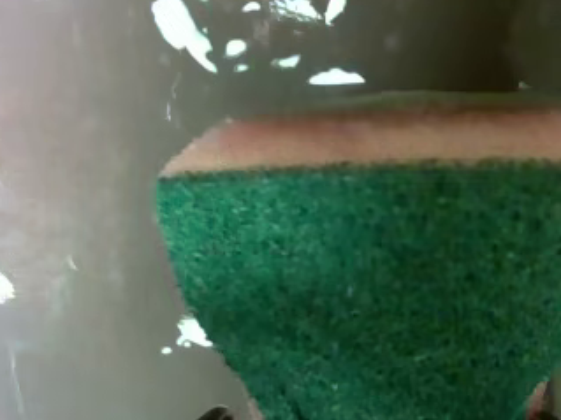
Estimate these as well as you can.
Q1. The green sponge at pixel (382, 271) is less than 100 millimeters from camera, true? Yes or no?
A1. yes

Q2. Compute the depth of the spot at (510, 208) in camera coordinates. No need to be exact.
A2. roughly 63 millimeters

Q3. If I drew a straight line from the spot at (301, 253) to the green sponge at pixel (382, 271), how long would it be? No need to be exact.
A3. roughly 10 millimeters

